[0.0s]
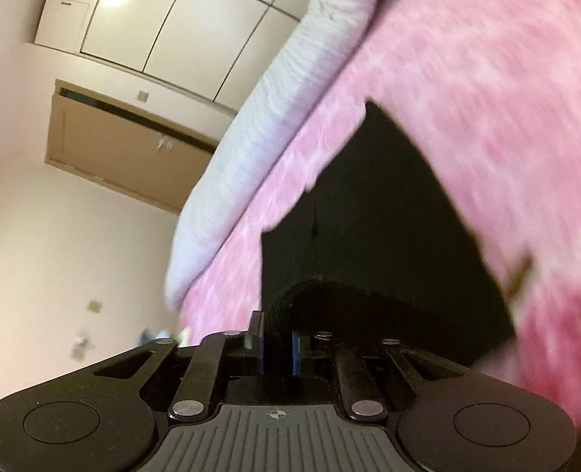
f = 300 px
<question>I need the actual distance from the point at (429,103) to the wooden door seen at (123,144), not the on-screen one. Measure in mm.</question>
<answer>~2494 mm</answer>
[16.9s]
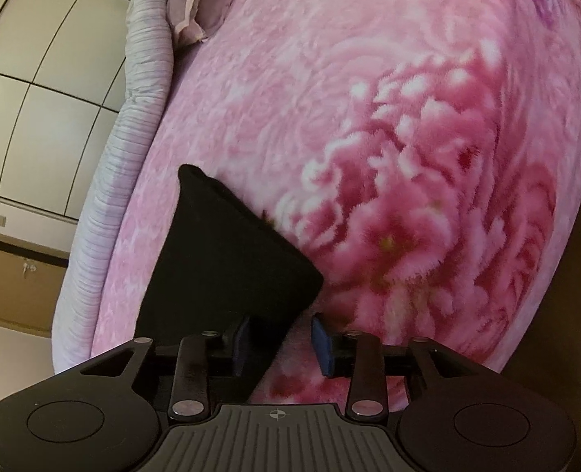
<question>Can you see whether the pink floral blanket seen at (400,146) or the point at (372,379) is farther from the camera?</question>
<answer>the pink floral blanket seen at (400,146)</answer>
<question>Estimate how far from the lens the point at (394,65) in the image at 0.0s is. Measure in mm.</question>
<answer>Roughly 510 mm.</answer>
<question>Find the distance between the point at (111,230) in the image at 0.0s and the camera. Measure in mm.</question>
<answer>2296 mm.</answer>
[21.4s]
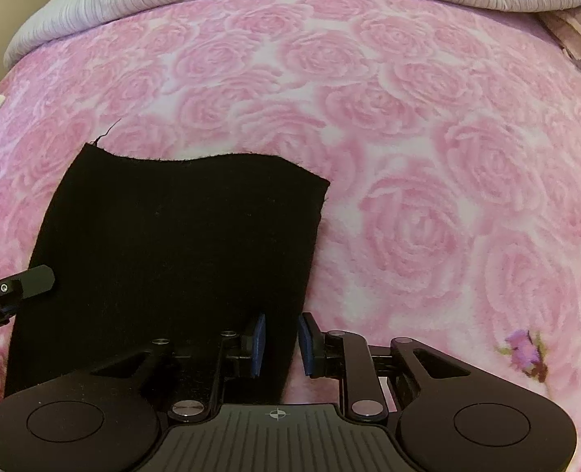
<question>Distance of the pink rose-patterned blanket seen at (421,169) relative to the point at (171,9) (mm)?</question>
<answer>About 623 mm.</answer>
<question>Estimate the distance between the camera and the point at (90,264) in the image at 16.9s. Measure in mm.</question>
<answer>Approximately 807 mm.</answer>
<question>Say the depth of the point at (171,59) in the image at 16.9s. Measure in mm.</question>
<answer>747 mm.</answer>
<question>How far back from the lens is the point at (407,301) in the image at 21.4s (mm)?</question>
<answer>Maybe 200 mm.</answer>
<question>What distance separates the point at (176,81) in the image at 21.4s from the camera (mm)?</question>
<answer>Estimated at 356 mm.</answer>
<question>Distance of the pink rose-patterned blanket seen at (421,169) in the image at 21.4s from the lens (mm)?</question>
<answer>256 mm from the camera.</answer>
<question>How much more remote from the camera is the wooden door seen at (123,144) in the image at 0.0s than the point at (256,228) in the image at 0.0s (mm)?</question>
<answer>Close to 1340 mm.</answer>
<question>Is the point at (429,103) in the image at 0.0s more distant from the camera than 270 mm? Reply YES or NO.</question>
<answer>YES.</answer>
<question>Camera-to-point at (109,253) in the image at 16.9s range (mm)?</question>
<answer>Depth: 827 mm.</answer>
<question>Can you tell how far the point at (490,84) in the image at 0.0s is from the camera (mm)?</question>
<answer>It's roughly 281 mm from the lens.</answer>
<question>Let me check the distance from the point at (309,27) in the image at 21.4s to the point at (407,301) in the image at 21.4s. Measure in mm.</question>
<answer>About 420 mm, straight-line.</answer>
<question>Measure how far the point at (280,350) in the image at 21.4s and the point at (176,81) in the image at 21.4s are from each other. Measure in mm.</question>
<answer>368 mm or so.</answer>
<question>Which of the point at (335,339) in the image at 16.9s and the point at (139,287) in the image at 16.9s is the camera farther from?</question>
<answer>The point at (139,287) in the image at 16.9s is the more distant one.</answer>
